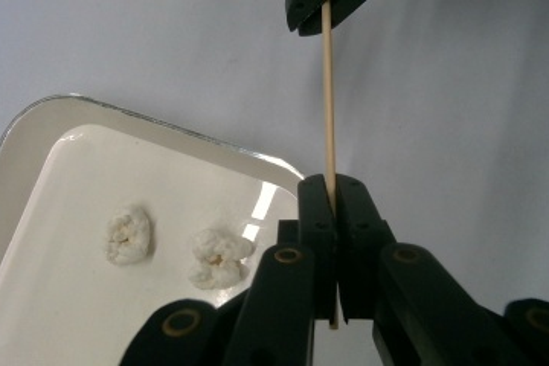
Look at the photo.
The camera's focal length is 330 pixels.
<question>Holding the camera still, in which sideways direction must the white puff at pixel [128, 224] be moved to be centred in the image?
A. left B. right</question>
<answer>B</answer>
<question>Along the camera's axes, how far is it from the white tray at pixel [90, 157] to the white puff at pixel [128, 224] in each of left/right, up/down and forward/back?
A. 0.03 m left, 0.03 m up, 0.01 m back B. 0.03 m right, 0.03 m up, 0.01 m back C. 0.03 m left, 0.03 m down, 0.01 m back D. 0.03 m right, 0.03 m down, 0.01 m back</question>
<answer>D</answer>
